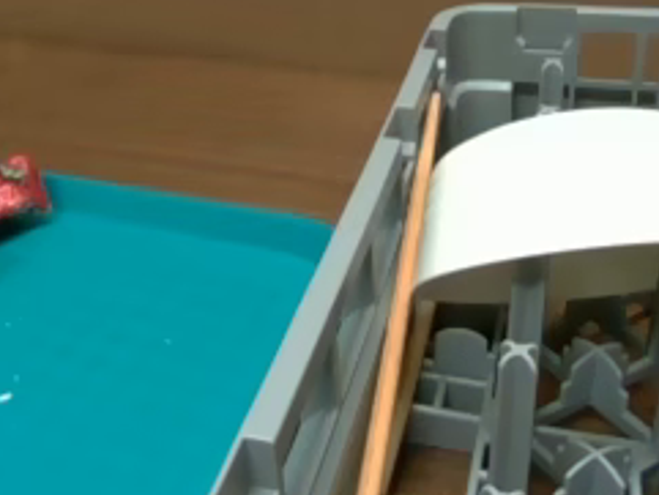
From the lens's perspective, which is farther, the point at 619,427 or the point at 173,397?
the point at 173,397

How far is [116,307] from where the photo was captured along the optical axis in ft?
1.376

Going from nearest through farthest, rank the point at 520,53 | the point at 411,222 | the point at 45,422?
1. the point at 411,222
2. the point at 45,422
3. the point at 520,53

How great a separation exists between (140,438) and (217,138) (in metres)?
0.270

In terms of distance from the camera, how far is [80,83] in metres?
0.663

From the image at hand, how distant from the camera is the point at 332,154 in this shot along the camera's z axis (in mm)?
548

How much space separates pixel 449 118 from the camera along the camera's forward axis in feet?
1.542

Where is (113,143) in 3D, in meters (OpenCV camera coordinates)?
(-0.142, -0.068, 0.573)

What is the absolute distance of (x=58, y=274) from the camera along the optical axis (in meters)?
0.443

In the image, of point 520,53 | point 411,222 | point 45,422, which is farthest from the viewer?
point 520,53

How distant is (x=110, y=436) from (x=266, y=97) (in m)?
0.334

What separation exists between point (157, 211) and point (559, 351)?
224 mm

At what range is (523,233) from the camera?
268 mm

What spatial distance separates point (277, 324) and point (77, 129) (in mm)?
266

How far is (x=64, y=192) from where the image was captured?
0.497 meters

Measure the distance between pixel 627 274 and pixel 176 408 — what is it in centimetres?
18.6

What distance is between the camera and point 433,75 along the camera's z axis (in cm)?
40.1

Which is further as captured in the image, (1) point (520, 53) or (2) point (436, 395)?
(1) point (520, 53)

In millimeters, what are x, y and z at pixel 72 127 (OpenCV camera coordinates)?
(-176, -83, 596)

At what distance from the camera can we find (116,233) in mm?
475

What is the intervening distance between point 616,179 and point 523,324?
0.054m

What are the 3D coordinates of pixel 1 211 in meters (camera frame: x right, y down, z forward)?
(-0.172, -0.019, 0.457)
